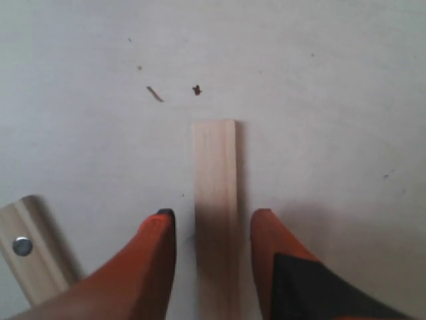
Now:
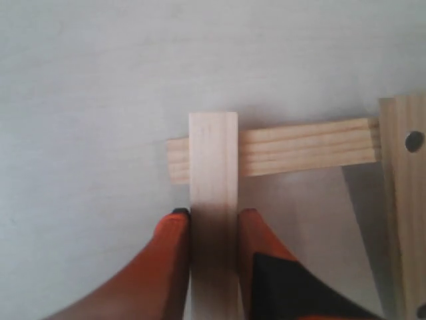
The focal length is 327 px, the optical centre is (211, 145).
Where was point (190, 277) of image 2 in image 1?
on the gripper
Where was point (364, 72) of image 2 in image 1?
out of view
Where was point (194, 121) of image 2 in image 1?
moved
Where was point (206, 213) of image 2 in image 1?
moved
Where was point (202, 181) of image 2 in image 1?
moved
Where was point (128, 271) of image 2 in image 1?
on the gripper
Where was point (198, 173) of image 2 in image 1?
moved
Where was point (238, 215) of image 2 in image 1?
on the gripper
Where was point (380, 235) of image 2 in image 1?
out of view
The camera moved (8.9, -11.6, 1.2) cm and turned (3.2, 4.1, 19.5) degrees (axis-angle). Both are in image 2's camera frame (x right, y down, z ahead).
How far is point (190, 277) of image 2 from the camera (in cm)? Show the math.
Same point in image 1: it moves with the camera, so can't triangulate
Depth by eye ≈ 7.4 cm
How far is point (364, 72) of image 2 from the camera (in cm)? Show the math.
Same point in image 1: out of view, so can't triangulate
Depth by eye ≈ 15.4 cm
